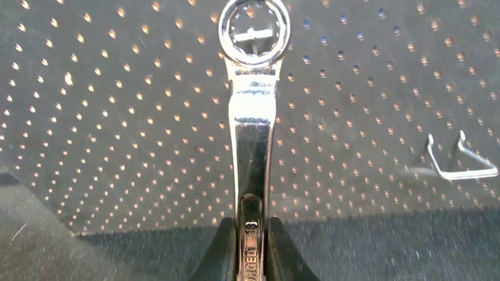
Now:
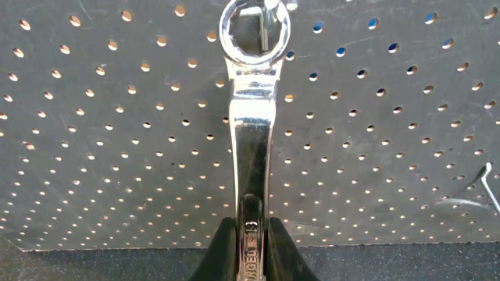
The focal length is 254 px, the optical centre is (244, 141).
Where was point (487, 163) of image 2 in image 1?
[429, 135]
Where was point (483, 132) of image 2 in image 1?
[419, 109]
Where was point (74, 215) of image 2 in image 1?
[117, 198]
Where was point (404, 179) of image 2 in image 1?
[370, 152]
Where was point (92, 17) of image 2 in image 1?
[146, 46]
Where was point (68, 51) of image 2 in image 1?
[128, 68]
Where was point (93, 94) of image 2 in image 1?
[141, 97]
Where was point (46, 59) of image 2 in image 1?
[113, 74]
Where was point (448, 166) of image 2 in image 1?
[401, 140]
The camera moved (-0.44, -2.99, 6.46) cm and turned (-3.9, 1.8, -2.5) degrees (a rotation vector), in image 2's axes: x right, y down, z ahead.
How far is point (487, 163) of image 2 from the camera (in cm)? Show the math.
Same point in image 1: (429, 135)
Lens distortion: small
Without the rotation = (429, 135) rotated by (3.9, -1.8, 2.5) degrees = (418, 126)
Disparity in x = 418 - 487 = -69 px
Pixels from centre = 418 - 244 = 174 px
Depth = (focal length × move right - pixels from centre × move ahead) / disparity = (254 × (-0.44) - 174 × 6.46) / (-69) = (-111.76 - 1124.04) / (-69) = -1235.8 / (-69) = 17.9 cm
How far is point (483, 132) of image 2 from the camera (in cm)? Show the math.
Same point in image 1: (419, 109)
Lens distortion: small
Without the rotation = (419, 109) rotated by (3.9, -1.8, 2.5) degrees = (411, 100)
Disparity in x = 411 - 483 = -72 px
Pixels from centre = 411 - 244 = 167 px
Depth = (focal length × move right - pixels from centre × move ahead) / disparity = (254 × (-0.44) - 167 × 6.46) / (-72) = (-111.76 - 1078.82) / (-72) = -1190.58 / (-72) = 16.5 cm
